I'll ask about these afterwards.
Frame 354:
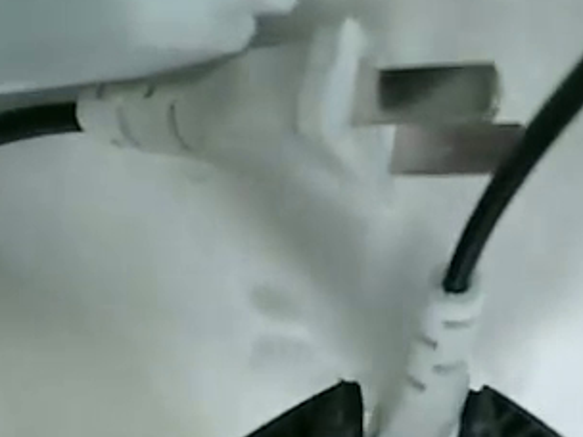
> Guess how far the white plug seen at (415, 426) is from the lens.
4.7 inches
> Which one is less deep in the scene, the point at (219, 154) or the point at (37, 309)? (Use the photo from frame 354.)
the point at (219, 154)
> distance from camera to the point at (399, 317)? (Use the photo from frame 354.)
4.9 inches
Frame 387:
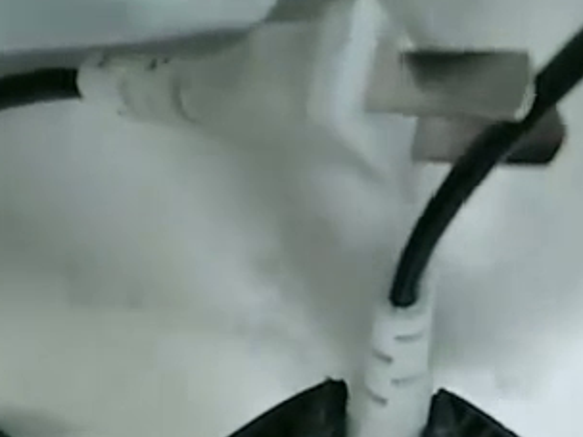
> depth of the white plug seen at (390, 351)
4.4 inches
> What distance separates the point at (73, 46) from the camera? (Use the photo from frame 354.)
3.3 inches
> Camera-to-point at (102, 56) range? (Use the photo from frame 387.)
4.0 inches
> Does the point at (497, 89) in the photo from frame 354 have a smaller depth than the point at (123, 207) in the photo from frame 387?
yes
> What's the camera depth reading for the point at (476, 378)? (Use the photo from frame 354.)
4.9 inches
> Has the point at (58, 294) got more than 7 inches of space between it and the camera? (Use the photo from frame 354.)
no
